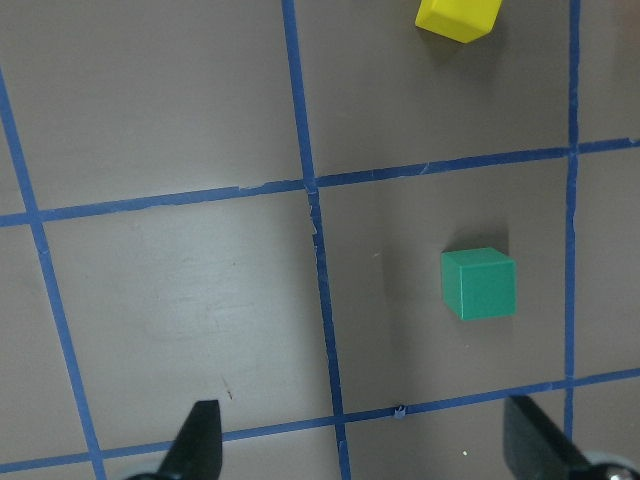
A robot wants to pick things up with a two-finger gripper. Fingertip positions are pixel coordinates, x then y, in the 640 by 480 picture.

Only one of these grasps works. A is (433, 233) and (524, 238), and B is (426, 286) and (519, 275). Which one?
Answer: B

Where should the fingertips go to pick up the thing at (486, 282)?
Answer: [[434, 311], [511, 246]]

